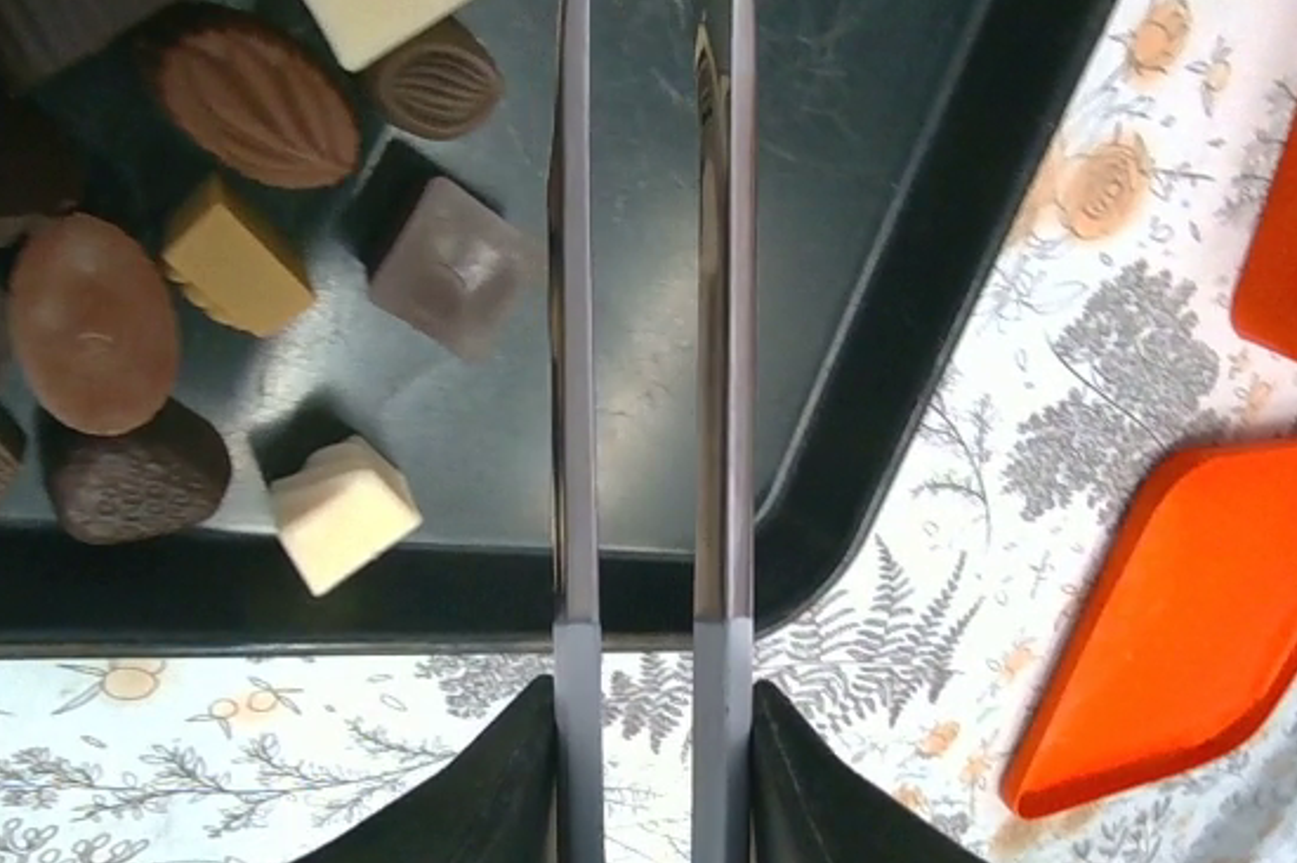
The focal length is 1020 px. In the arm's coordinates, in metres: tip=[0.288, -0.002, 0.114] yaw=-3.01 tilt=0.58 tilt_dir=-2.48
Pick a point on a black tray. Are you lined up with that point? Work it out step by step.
Black tray: at (918, 76)
Spot straight below the gripper: (429, 410)
Error right in the picture: about 0.124 m
Error up in the picture: about 0.060 m
Picture right, in the arm's axes = (cos(yaw), sin(yaw)) = (cos(-3.01), sin(-3.01)) = (-0.991, -0.131)
Picture up, in the arm's axes = (-sin(yaw), cos(yaw)) = (0.131, -0.991)
Move = error right * picture right + error up * picture up = 0.124 * (-0.991, -0.131) + 0.060 * (0.131, -0.991) = (-0.115, -0.076) m
New position = tip + move = (0.288, -0.002) + (-0.115, -0.076) = (0.173, -0.078) m
Length of the move = sqrt((-0.115)^2 + (-0.076)^2) = 0.138 m
Lined up (within 0.02 m)? 0.138 >= 0.02, so no
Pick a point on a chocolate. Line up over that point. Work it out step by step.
Chocolate: at (93, 321)
Spot straight below the gripper: (429, 410)
Error right in the picture: about -0.059 m
Error up in the picture: about 0.038 m
Picture right, in the arm's axes = (cos(yaw), sin(yaw)) = (cos(-3.01), sin(-3.01)) = (-0.991, -0.131)
Picture up, in the arm's axes = (-sin(yaw), cos(yaw)) = (0.131, -0.991)
Move = error right * picture right + error up * picture up = -0.059 * (-0.991, -0.131) + 0.038 * (0.131, -0.991) = (0.063, -0.030) m
New position = tip + move = (0.288, -0.002) + (0.063, -0.030) = (0.351, -0.032) m
Length of the move = sqrt(0.063^2 + (-0.030)^2) = 0.070 m
Lined up to begin with (within 0.02 m)? 0.070 >= 0.02, so no
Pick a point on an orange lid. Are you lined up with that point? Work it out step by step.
Orange lid: at (1258, 517)
Spot straight below the gripper: (429, 410)
Error right in the picture: about 0.334 m
Error up in the picture: about -0.121 m
Picture right, in the arm's axes = (cos(yaw), sin(yaw)) = (cos(-3.01), sin(-3.01)) = (-0.991, -0.131)
Picture up, in the arm's axes = (-sin(yaw), cos(yaw)) = (0.131, -0.991)
Move = error right * picture right + error up * picture up = 0.334 * (-0.991, -0.131) + (-0.121) * (0.131, -0.991) = (-0.347, 0.076) m
New position = tip + move = (0.288, -0.002) + (-0.347, 0.076) = (-0.059, 0.074) m
Length of the move = sqrt((-0.347)^2 + 0.076^2) = 0.355 m
Lined up (within 0.02 m)? 0.355 >= 0.02, so no
